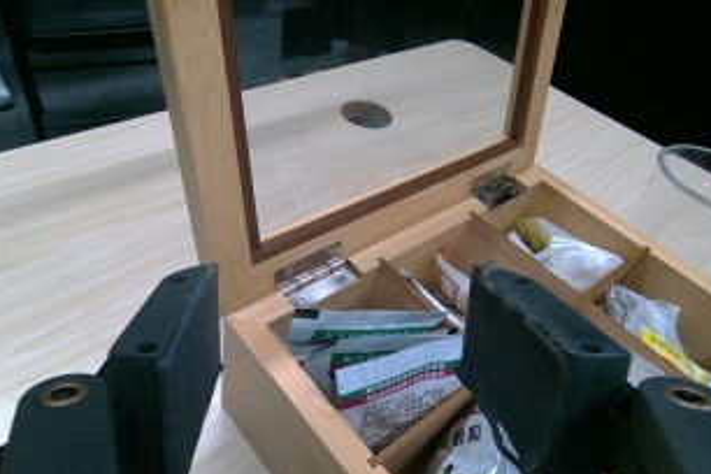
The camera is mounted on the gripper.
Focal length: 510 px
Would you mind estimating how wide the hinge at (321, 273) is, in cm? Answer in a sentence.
Width-wise, the hinge at (321, 273) comes in at 2.0 cm.
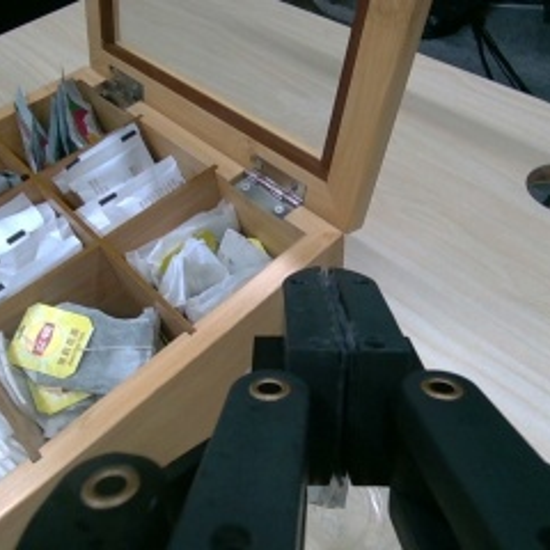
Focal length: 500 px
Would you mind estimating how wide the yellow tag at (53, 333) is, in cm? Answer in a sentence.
Width-wise, the yellow tag at (53, 333) comes in at 3.1 cm.
